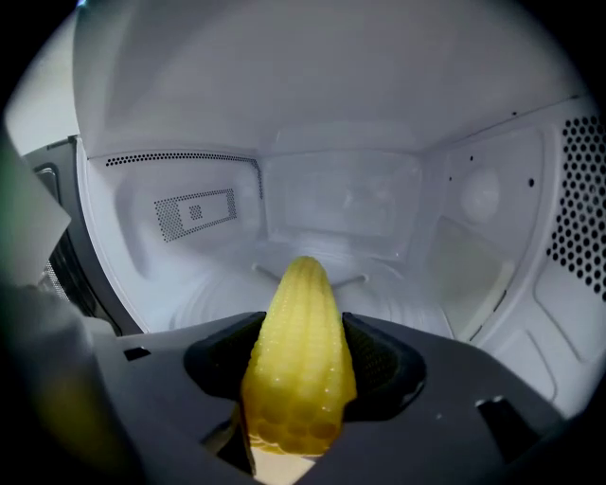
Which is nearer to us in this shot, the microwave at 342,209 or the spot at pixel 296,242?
the microwave at 342,209
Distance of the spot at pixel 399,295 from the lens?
15.8 centimeters
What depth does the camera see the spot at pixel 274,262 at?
22.9 centimeters
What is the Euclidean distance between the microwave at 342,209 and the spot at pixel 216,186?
21.0 centimeters
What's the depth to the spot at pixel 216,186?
19.3 centimeters
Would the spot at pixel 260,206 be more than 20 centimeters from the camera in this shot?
yes
